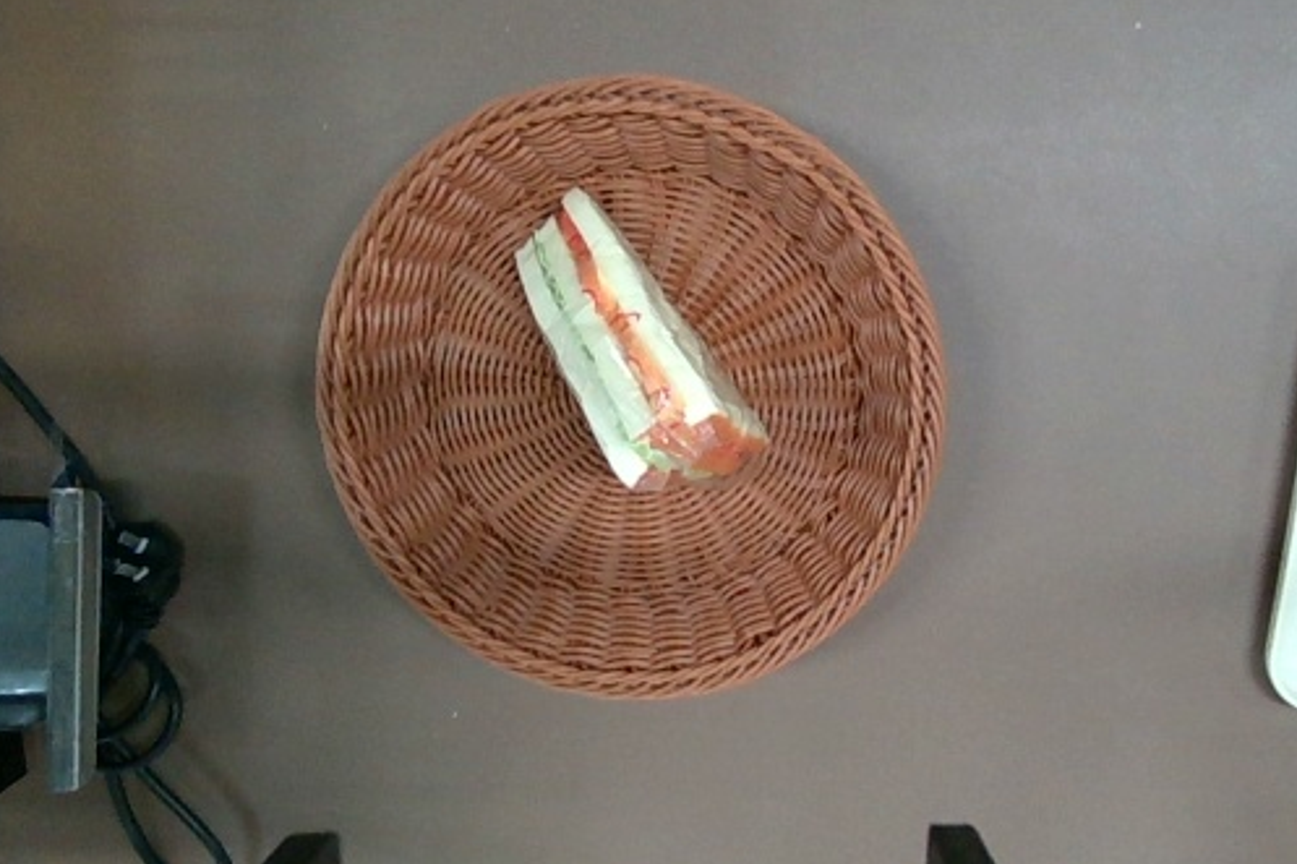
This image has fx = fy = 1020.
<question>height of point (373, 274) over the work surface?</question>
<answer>52 mm</answer>
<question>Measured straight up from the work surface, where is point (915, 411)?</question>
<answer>57 mm</answer>
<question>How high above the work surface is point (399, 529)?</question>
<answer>45 mm</answer>
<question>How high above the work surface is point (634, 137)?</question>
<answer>37 mm</answer>
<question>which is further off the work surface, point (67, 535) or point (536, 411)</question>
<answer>Point (67, 535)</answer>
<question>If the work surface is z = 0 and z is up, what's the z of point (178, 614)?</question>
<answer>0 mm</answer>
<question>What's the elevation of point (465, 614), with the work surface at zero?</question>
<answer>48 mm</answer>
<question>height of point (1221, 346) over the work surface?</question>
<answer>0 mm</answer>
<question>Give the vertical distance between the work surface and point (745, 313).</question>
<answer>20 mm</answer>
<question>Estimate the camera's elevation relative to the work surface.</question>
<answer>520 mm</answer>
